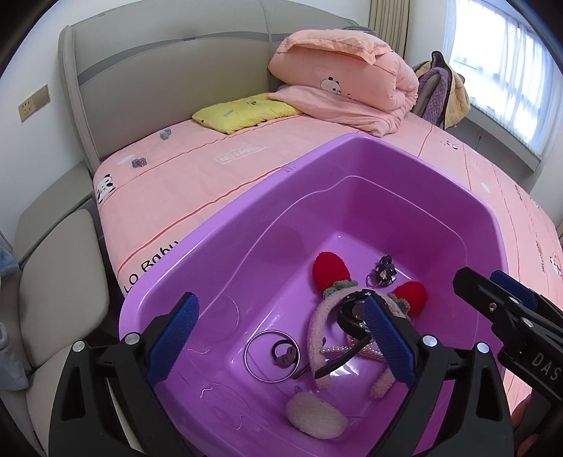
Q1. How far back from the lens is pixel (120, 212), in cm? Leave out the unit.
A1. 39.6

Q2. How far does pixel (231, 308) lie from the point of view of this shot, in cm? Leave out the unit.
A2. 20.0

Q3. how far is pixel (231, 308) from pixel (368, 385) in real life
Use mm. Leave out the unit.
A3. 208

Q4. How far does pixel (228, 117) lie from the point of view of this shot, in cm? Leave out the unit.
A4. 66.7

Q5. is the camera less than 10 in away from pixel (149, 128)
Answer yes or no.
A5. no

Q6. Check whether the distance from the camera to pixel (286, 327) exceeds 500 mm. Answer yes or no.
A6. no

